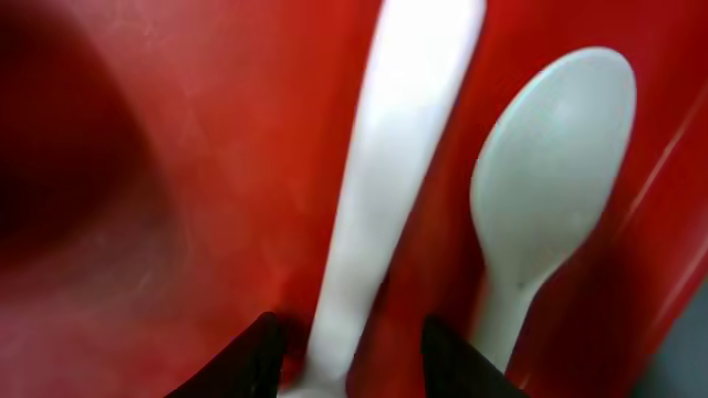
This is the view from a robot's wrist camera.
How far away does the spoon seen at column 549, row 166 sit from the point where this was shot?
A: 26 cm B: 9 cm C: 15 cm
B

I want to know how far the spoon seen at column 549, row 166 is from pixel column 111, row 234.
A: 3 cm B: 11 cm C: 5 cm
B

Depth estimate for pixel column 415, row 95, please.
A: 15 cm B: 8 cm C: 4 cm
B

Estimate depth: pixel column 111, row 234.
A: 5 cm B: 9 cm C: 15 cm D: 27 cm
B

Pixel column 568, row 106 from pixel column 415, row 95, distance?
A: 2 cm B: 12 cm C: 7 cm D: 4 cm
D

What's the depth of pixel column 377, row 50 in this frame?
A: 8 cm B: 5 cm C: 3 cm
A

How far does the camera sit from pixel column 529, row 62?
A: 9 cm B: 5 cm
A

